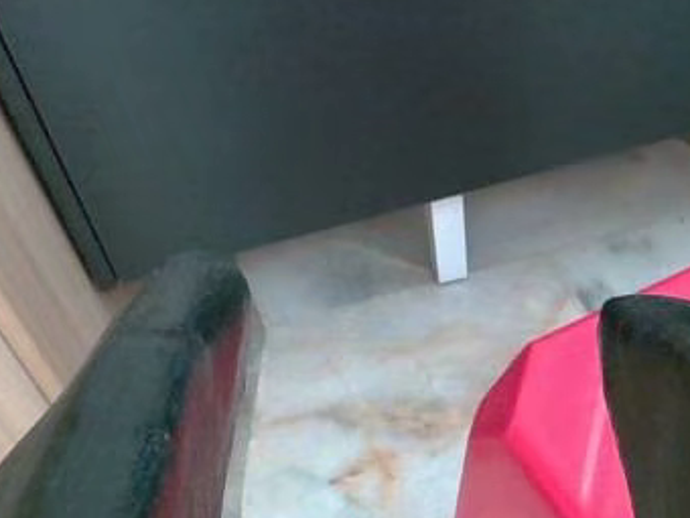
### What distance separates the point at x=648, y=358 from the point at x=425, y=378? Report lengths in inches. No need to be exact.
32 in.

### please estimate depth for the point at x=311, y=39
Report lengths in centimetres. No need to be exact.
64 cm.

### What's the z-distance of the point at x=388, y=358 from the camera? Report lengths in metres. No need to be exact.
0.93 m.

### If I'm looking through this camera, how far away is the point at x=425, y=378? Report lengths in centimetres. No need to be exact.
90 cm.

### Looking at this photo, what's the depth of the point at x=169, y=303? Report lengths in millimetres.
83 mm.

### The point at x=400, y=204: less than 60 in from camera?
Yes.

